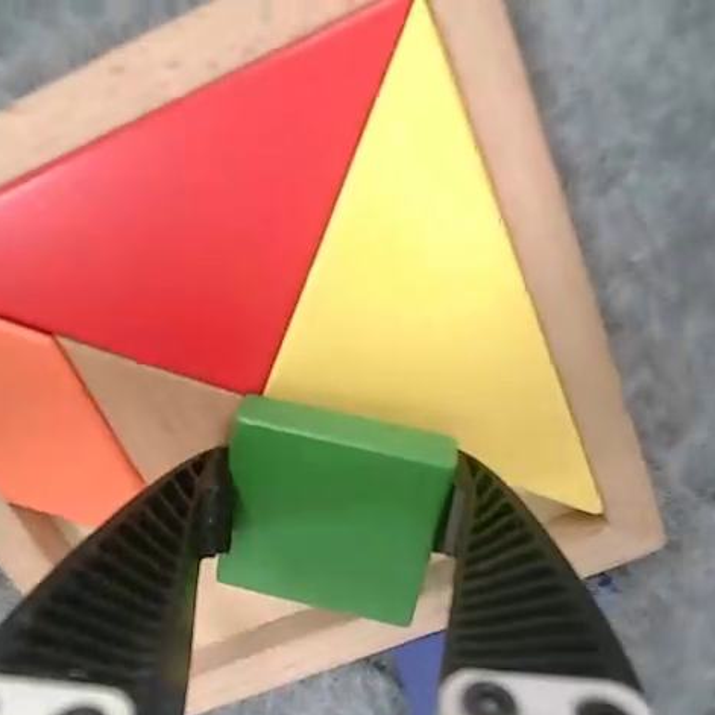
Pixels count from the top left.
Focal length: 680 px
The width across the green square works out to 3.6 cm.
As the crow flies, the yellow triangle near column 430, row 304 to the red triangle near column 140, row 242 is 5.1 cm.
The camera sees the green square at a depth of 11.9 cm.
